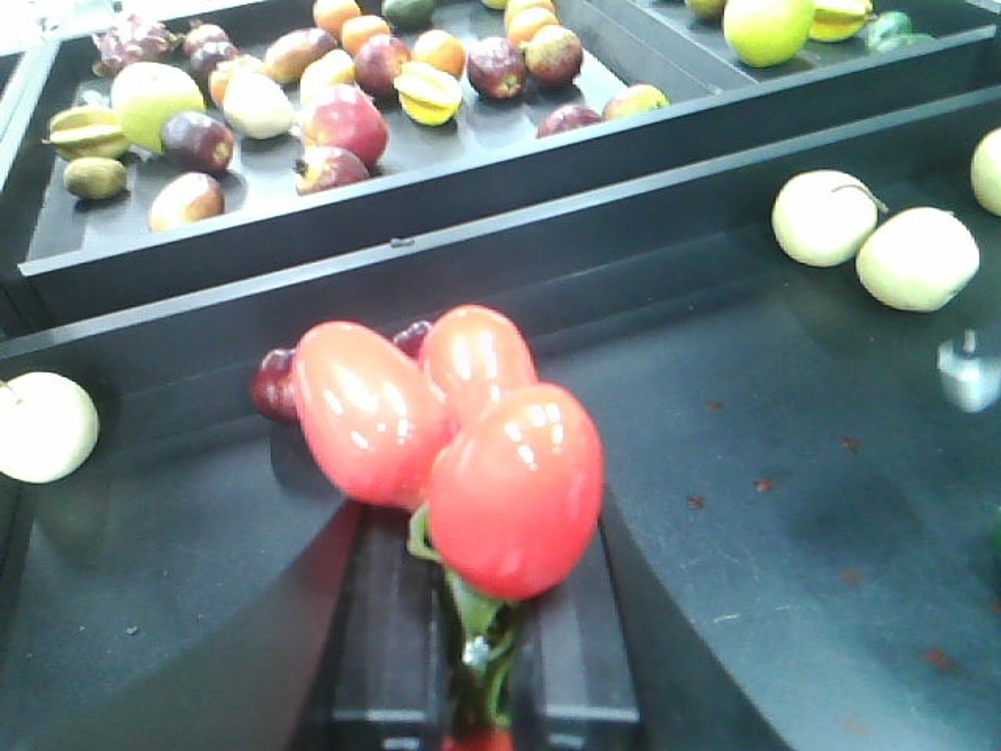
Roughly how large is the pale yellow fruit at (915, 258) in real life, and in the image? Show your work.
True span: about 7.6 cm
Edges: (882, 225), (953, 296)
Span in pixels = sqrt((953 - 882)^2 + (296 - 225)^2) = 100 px
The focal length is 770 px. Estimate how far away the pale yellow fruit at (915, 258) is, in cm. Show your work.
Depth = focal length * true span / span in pixels = 770 * 7.6 / 100 = 58.5 cm
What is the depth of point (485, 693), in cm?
10.0
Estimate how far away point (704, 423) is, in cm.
58.0
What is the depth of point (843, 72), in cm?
83.0
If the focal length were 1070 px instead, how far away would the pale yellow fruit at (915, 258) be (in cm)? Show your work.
Depth = focal length * true span / span in pixels = 1070 * 7.6 / 100 = 81.3 cm
